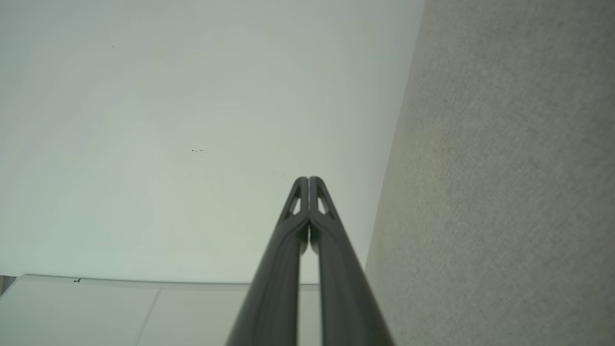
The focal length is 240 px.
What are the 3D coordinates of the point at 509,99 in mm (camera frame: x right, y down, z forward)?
(140, -49, 155)

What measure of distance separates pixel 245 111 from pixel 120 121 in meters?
0.32

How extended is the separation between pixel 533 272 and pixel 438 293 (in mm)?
119

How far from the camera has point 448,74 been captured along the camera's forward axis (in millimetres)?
223

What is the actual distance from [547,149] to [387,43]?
1.499 ft

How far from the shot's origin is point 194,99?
1.807 feet

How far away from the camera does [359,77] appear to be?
532mm

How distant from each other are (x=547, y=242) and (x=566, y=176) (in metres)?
0.04

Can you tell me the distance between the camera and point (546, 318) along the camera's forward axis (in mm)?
130

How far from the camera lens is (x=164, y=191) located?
666 millimetres

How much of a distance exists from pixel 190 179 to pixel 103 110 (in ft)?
0.86

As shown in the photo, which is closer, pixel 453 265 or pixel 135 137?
pixel 453 265

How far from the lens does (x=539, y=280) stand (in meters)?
0.14

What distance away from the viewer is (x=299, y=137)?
591 millimetres

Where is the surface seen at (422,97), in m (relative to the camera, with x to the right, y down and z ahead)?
(0.139, -0.088, 0.277)

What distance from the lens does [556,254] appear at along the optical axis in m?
0.12

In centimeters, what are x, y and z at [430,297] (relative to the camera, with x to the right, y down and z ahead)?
(13.8, 14.1, 25.4)

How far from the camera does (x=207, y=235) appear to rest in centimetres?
74.6

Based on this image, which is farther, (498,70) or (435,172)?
(435,172)

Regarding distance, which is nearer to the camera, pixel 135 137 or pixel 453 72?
pixel 453 72

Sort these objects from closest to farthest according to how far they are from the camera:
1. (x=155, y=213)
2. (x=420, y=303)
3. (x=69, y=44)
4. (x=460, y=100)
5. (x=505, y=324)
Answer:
(x=505, y=324), (x=460, y=100), (x=420, y=303), (x=69, y=44), (x=155, y=213)

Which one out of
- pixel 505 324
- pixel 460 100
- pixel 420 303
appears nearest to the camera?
pixel 505 324

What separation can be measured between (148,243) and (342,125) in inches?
28.66
